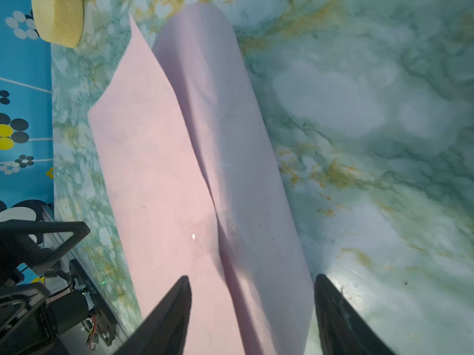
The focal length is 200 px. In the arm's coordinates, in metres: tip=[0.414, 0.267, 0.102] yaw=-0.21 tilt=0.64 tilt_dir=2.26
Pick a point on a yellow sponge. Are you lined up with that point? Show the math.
Yellow sponge: pixel (58, 15)
Going straight down, the gripper lands at: (300, 228)
Offset right in the picture ≈ -0.355 m
Offset up in the picture ≈ 0.249 m
Picture right, in the arm's axes = (cos(yaw), sin(yaw)) = (cos(-0.21), sin(-0.21)) = (0.978, -0.208)
Picture up, in the arm's axes = (-sin(yaw), cos(yaw)) = (0.208, 0.978)
Move = offset right × picture right + offset up × picture up = -0.355 × (0.978, -0.208) + 0.249 × (0.208, 0.978) = (-0.295, 0.317) m
Target = tip + move = (0.414, 0.267) + (-0.295, 0.317) = (0.119, 0.584) m
Length of the move = √((-0.295)² + 0.317²) = 0.433 m
Lined up (within 0.02 m)? 0.433 ≥ 0.02, so no
